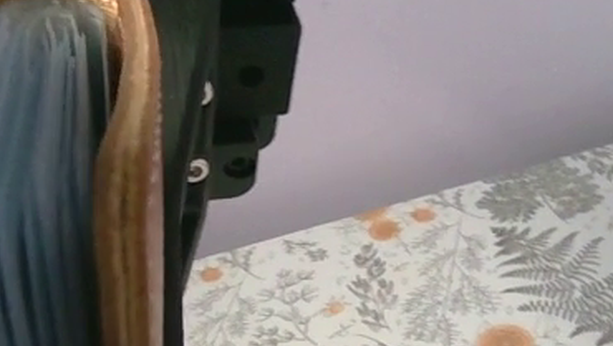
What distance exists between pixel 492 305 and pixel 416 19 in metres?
0.257

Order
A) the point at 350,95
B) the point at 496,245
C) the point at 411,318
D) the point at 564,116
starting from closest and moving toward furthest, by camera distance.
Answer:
the point at 411,318 → the point at 496,245 → the point at 350,95 → the point at 564,116

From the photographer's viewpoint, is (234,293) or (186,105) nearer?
(186,105)

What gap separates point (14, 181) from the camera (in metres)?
0.060

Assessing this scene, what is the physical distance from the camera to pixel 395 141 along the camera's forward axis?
2.300ft

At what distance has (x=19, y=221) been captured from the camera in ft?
0.198

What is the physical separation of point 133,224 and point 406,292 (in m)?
0.536

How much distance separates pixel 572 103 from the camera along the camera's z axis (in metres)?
0.714

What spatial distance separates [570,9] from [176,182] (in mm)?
622

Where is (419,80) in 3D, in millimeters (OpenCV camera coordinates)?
(103, -83, 673)

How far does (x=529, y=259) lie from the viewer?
58.6 cm

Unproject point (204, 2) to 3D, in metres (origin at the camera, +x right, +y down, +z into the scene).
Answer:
(-0.018, -0.030, 0.129)

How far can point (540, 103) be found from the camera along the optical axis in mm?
708

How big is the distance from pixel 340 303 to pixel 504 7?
0.299 meters

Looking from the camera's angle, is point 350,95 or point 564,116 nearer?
point 350,95

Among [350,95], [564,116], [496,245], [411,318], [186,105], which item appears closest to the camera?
[186,105]

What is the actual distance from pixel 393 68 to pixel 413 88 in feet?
0.097

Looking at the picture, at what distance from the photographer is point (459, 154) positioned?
0.721 meters

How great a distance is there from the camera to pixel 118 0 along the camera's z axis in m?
0.085

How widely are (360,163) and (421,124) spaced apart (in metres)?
0.069

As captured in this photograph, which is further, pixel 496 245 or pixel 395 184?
pixel 395 184

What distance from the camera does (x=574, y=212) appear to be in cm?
62.2

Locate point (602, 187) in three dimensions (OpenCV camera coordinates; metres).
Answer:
(0.261, 0.015, 0.642)
